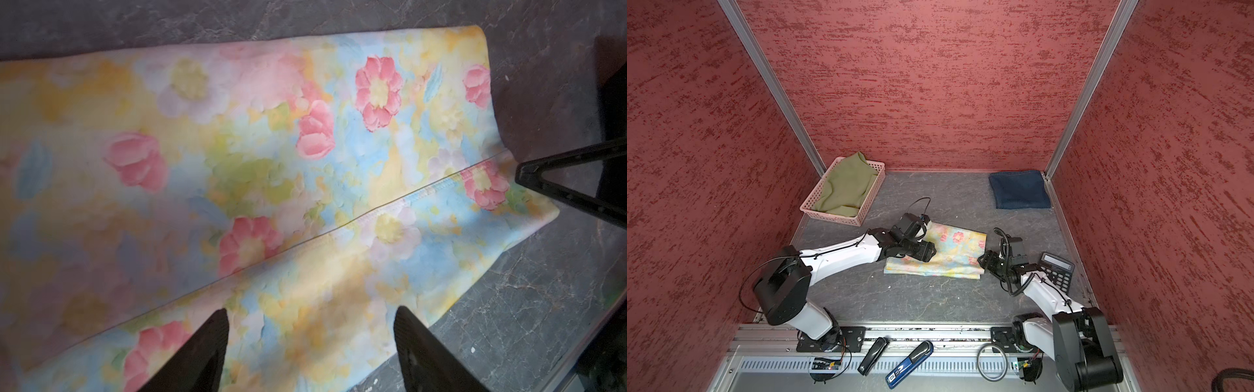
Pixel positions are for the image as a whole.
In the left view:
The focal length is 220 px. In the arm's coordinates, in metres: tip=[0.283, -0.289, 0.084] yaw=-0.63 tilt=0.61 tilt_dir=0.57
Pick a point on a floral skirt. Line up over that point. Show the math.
Floral skirt: pixel (305, 189)
Spot straight below the gripper: (286, 279)
Gap right in the image: about 0.012 m
Gap up in the image: about 0.060 m
Image right, in the arm's axes = (cos(yaw), sin(yaw)) = (cos(-0.63), sin(-0.63)) = (0.808, -0.589)
Image up, in the arm's axes = (-sin(yaw), cos(yaw)) = (0.589, 0.808)
Move = gap right * image right + gap up * image up = 0.012 * (0.808, -0.589) + 0.060 * (0.589, 0.808) = (0.045, 0.041) m
Goal = tip + move = (0.283, -0.289) + (0.045, 0.041) = (0.328, -0.248) m
Length of the move = sqrt(0.045^2 + 0.041^2) = 0.061 m
Lined up before the move (within 0.02 m)? 0.061 >= 0.02, so no
